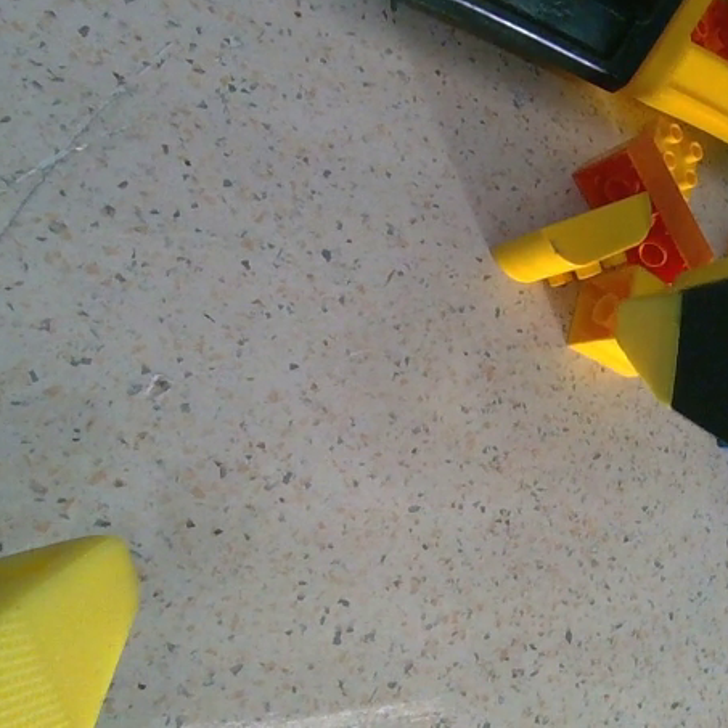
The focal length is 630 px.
**Which half of the picture (right or left) would you mask so that the curved yellow brick at (577, 245) disappears?**
Right

**Suppose a grasp at the current spot misses the orange brick at (672, 198). Seen from the camera, which side of the empty grasp is the orange brick at (672, 198) on, left or right?**
Right

